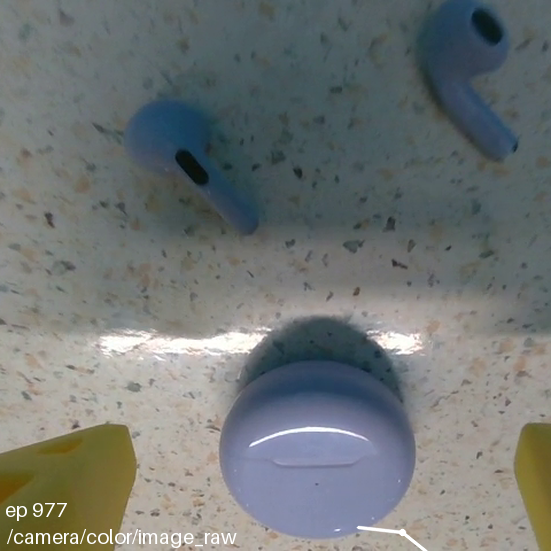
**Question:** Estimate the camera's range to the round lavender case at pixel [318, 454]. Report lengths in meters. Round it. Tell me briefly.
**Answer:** Roughly 0.10 meters.

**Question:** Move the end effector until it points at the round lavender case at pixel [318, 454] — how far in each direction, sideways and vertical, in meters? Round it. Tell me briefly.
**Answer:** 0.00 meters left and 0.01 meters down in the gripper frame.

